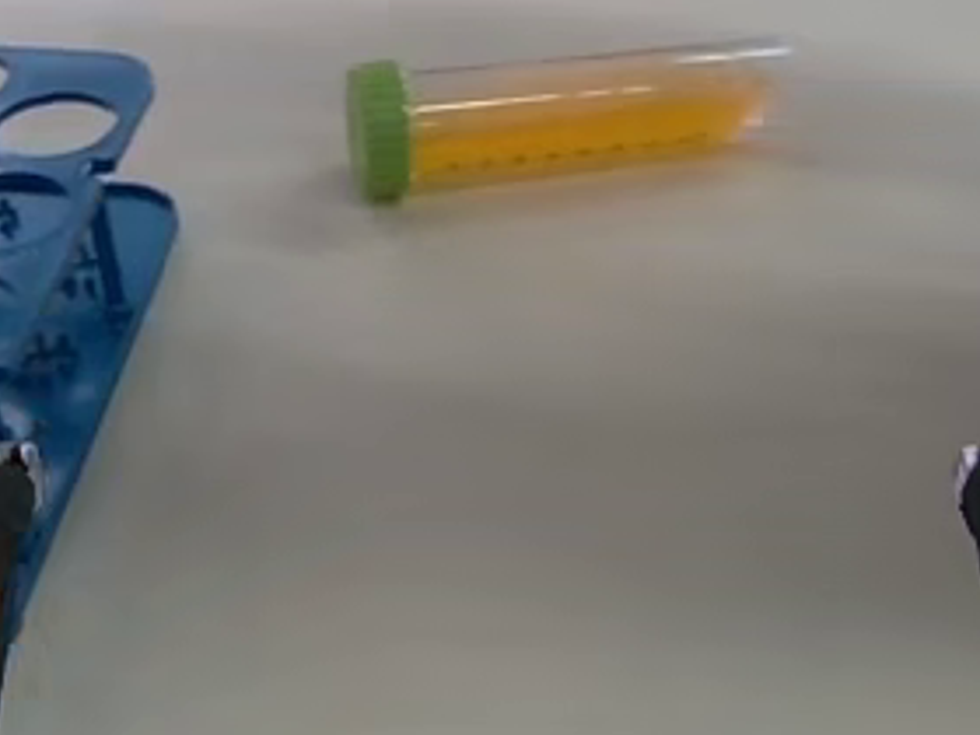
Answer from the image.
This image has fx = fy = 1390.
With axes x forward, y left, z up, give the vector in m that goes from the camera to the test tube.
0.361, -0.025, 0.080
